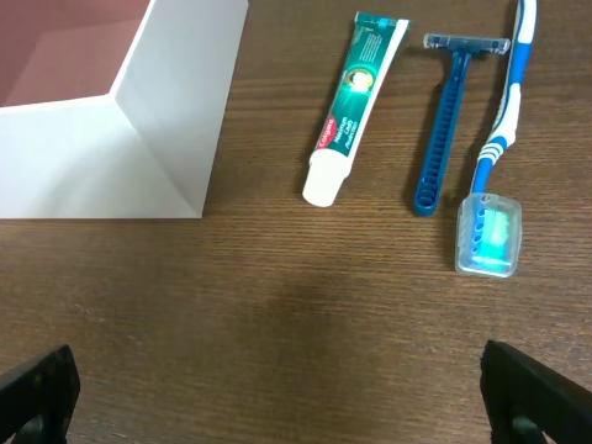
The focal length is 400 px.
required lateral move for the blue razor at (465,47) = right
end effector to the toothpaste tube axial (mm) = 203
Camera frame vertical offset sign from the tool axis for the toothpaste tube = up
